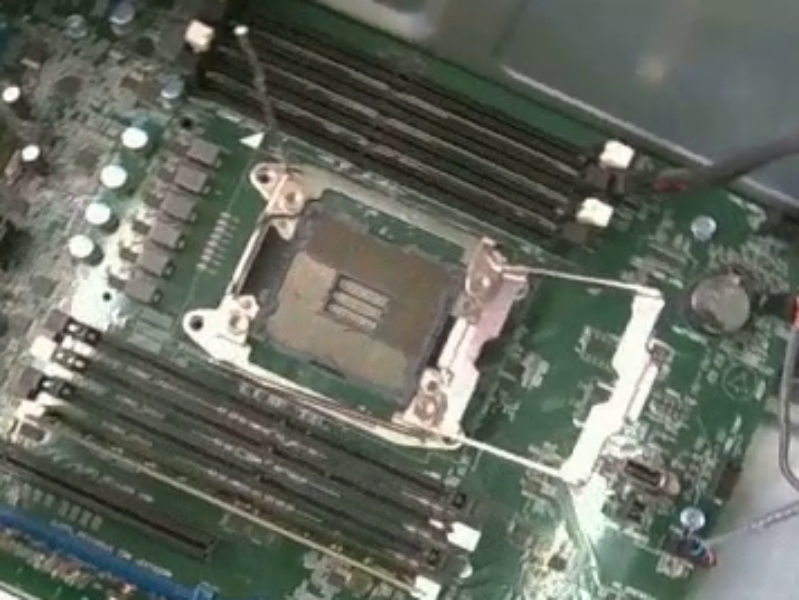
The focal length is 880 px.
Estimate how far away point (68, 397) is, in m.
0.293
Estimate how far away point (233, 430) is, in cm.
29.3
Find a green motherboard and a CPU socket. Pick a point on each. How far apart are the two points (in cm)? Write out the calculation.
Green motherboard: pixel (336, 354), depth ≈ 29.7 cm
CPU socket: pixel (361, 287), depth ≈ 30.0 cm
Offset in the image plane ≈ 2.4 cm
Depth offset = 30.0 - 29.7 = 0.3 cm
Distance = sqrt(offset in the image plane^2 + depth offset^2) = sqrt(2.4^2 + 0.3^2) = 2.4 cm
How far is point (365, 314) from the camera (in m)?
0.299
